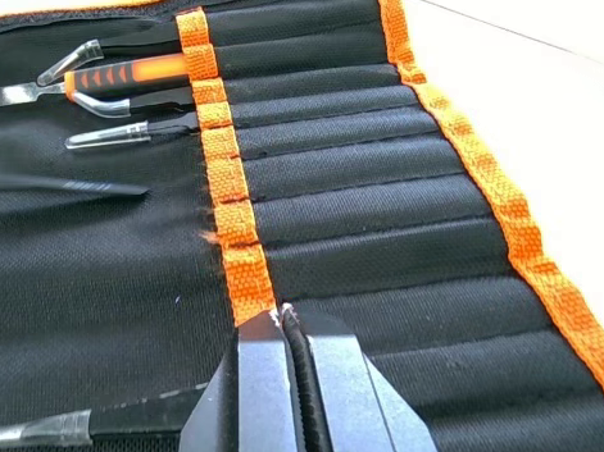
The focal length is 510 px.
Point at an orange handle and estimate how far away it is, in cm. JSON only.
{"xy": [166, 71], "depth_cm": 17.0}
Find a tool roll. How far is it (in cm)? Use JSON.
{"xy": [328, 186], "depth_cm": 13.8}
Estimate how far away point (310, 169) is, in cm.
14.2
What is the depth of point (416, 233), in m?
0.126
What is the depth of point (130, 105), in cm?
16.6
